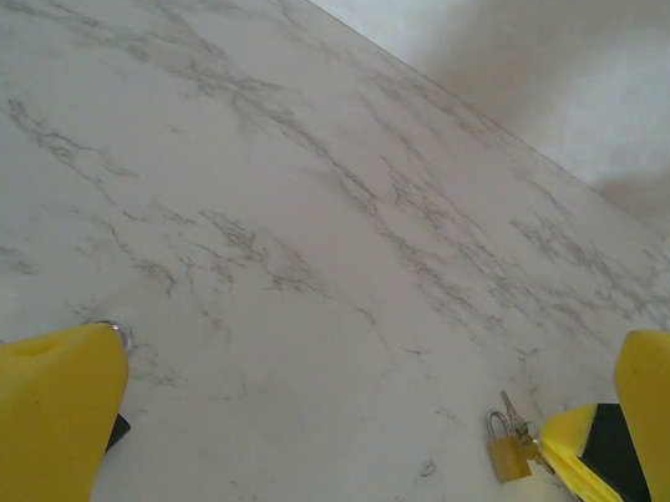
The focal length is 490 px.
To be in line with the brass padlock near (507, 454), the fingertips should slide 86 millimeters to the right.
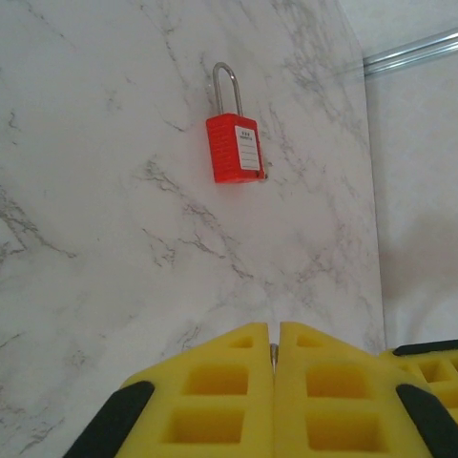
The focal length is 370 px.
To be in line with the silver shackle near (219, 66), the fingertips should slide 42 millimeters to the left.
